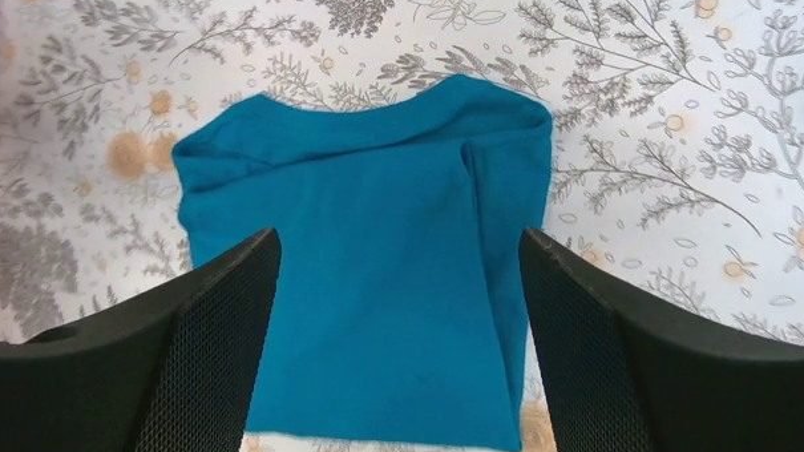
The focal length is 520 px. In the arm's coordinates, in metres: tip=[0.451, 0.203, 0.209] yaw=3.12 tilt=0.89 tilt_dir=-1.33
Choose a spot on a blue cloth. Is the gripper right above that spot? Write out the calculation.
Blue cloth: pixel (400, 205)
Going straight down, the gripper lands at: (491, 195)
Error right in the picture ≈ -0.058 m
Error up in the picture ≈ -0.007 m
Picture right, in the arm's axes = (cos(yaw), sin(yaw)) = (cos(3.12), sin(3.12)) = (-1.000, 0.022)
Picture up, in the arm's axes = (-sin(yaw), cos(yaw)) = (-0.022, -1.000)
Move = error right × picture right + error up × picture up = -0.058 × (-1.000, 0.022) + (-0.007) × (-0.022, -1.000) = (0.058, 0.006) m
Goal = tip + move = (0.451, 0.203) + (0.058, 0.006) = (0.509, 0.209) m
Length of the move = √(0.058² + 0.006²) = 0.058 m
Lined up (within 0.02 m)? 0.058 ≥ 0.02, so no
